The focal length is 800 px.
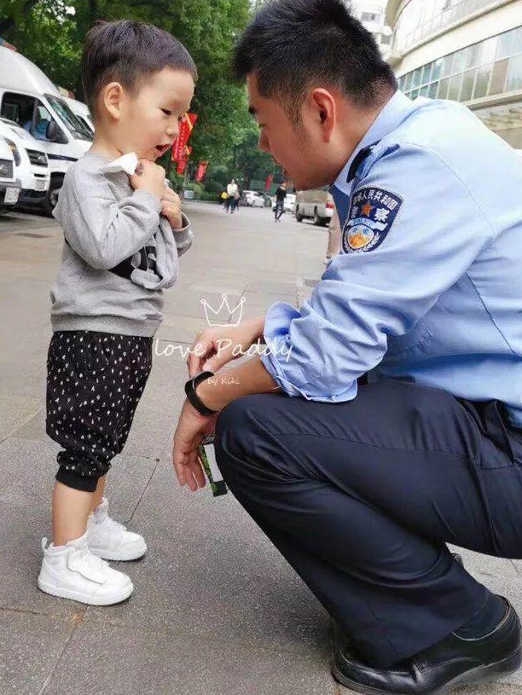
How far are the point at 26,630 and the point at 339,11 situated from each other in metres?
1.60

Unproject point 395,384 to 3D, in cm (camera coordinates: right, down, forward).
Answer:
(31, 8, 185)

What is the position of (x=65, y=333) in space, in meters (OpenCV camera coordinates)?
(-0.50, -0.04, 2.01)

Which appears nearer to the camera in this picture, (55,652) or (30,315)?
(55,652)

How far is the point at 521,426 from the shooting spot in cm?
180

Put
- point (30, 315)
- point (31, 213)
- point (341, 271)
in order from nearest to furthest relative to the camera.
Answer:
point (341, 271) → point (30, 315) → point (31, 213)

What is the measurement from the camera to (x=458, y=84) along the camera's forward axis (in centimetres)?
3164

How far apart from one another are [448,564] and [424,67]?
37480 mm

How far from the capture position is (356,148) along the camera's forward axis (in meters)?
1.89

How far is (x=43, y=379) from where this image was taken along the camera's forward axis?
4003mm

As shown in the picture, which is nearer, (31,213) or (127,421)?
(127,421)

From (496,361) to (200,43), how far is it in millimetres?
21702

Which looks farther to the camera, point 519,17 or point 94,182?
point 519,17

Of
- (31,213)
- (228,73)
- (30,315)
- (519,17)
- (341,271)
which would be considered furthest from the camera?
(519,17)

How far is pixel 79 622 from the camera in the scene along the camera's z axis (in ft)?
6.29

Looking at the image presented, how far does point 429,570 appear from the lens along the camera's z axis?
183cm

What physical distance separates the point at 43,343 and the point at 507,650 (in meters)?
3.52

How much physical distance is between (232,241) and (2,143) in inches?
281

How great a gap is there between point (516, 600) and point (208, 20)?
21.7 meters

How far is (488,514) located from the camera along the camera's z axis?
5.79ft

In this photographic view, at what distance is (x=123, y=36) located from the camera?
1.99 meters

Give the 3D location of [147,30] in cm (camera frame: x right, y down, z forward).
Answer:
(-30, -83, 204)

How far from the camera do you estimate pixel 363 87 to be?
6.00 ft
